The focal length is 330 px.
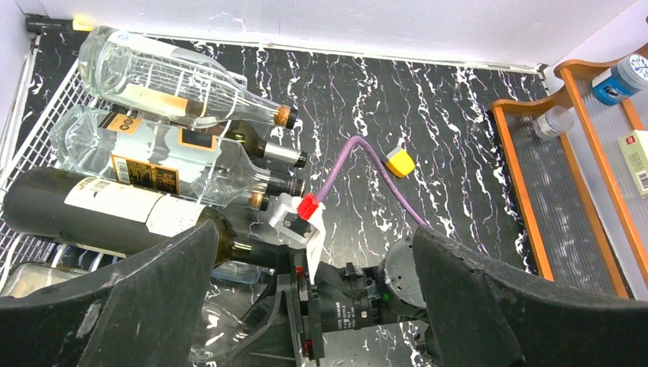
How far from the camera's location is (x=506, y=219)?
0.661 metres

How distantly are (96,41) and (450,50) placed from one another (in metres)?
0.715

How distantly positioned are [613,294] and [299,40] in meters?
0.819

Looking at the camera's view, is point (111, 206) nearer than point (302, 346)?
No

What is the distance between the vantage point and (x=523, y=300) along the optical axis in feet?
0.226

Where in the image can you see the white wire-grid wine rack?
(52,121)

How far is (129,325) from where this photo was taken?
8.1cm

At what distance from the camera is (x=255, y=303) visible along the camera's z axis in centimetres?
35.4

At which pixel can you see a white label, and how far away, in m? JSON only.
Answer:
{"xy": [115, 199], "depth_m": 0.332}

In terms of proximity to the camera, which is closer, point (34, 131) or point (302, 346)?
point (302, 346)

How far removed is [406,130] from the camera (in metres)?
0.683

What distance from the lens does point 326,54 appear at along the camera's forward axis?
706mm

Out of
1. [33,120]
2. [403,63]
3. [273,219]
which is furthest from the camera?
[403,63]

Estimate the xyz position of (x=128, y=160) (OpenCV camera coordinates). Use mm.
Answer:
(-205, -28, 356)

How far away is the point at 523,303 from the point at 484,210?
2.144ft

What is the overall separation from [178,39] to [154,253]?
2.133ft

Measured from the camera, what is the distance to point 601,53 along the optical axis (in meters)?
0.780

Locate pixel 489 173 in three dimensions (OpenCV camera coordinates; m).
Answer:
(0.363, -0.029, 0.695)

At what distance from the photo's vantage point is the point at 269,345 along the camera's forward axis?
11.95 inches
